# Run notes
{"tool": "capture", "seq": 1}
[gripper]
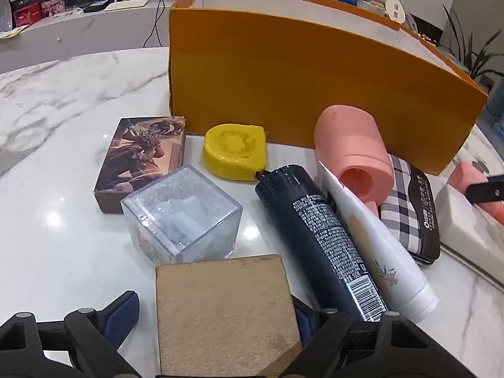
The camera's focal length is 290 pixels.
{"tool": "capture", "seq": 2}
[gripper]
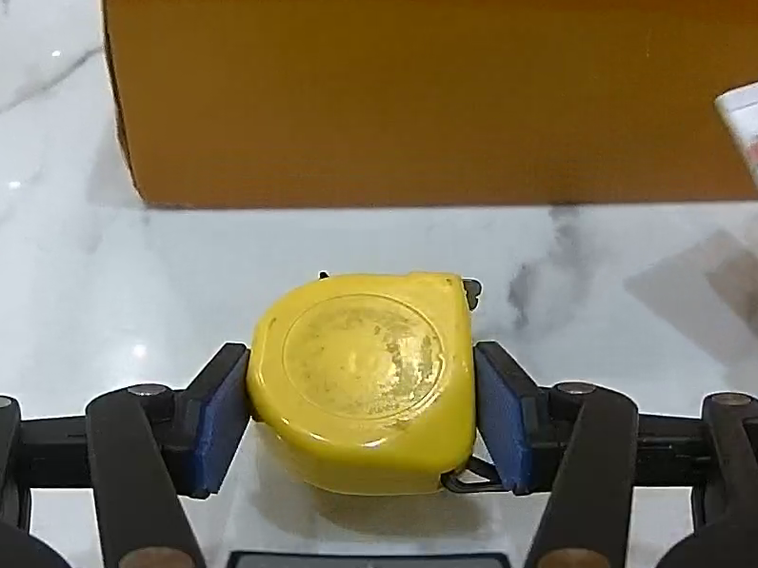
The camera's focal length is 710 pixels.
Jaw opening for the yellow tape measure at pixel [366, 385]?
1.7 inches.
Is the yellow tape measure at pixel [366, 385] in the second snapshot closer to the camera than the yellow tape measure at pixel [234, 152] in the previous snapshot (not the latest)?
Yes.
